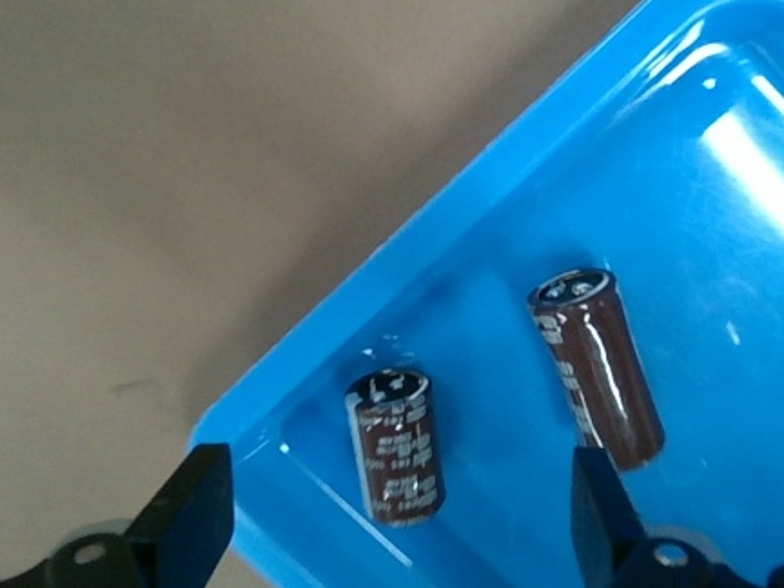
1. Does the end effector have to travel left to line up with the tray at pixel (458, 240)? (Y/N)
N
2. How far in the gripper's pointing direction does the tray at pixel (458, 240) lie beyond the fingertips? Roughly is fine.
4 centimeters
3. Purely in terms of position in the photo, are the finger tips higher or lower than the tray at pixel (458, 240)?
lower
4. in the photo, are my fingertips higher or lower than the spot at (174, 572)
higher
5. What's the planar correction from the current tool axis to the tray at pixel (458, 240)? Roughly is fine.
right 1 centimeter, up 6 centimeters
